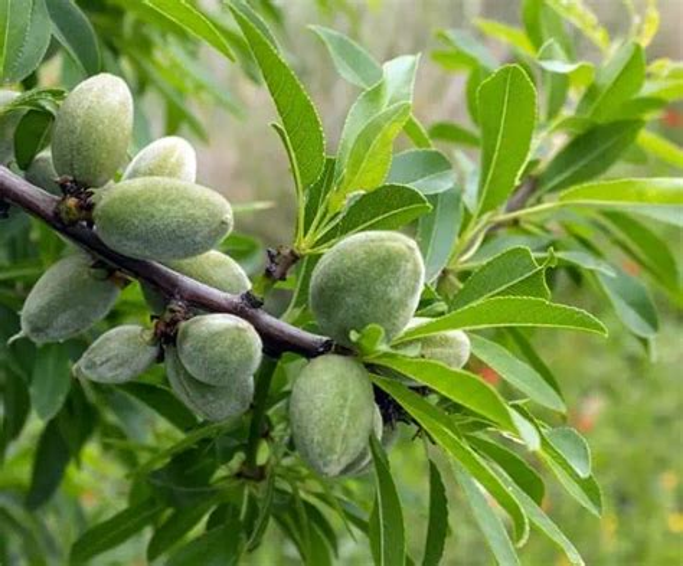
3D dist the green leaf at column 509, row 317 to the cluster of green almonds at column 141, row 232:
9.5 centimeters
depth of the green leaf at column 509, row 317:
44.1 centimeters
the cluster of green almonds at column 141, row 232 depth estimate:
43.5 centimeters
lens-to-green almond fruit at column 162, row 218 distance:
43.4 centimeters
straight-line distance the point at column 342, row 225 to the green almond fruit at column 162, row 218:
6.2 centimeters
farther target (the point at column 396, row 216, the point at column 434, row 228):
the point at column 434, row 228
